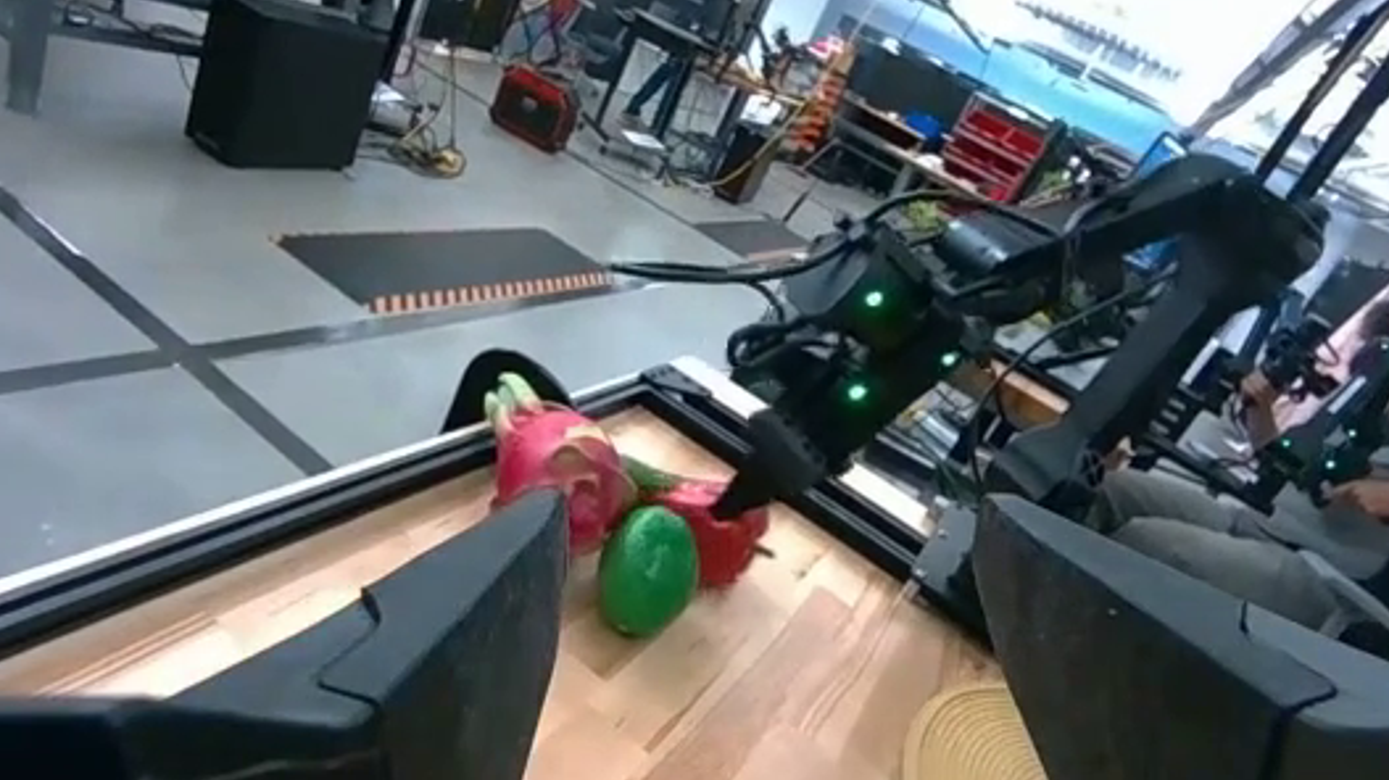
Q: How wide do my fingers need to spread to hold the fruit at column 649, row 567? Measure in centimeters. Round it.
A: 6
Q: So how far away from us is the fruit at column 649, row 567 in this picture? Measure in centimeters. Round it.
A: 54
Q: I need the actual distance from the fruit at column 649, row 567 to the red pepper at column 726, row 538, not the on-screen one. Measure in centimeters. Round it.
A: 8
